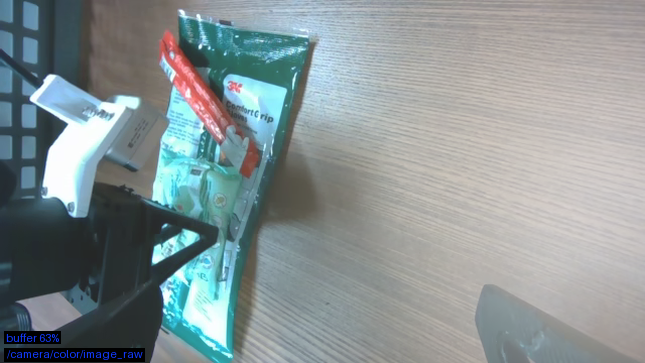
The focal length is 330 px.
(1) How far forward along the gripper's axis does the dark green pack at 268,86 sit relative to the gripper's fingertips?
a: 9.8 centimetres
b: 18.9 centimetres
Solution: b
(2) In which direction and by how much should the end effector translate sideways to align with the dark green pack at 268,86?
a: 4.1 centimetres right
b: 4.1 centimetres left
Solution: b
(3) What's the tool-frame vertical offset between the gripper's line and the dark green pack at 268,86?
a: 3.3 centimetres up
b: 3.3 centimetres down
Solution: a
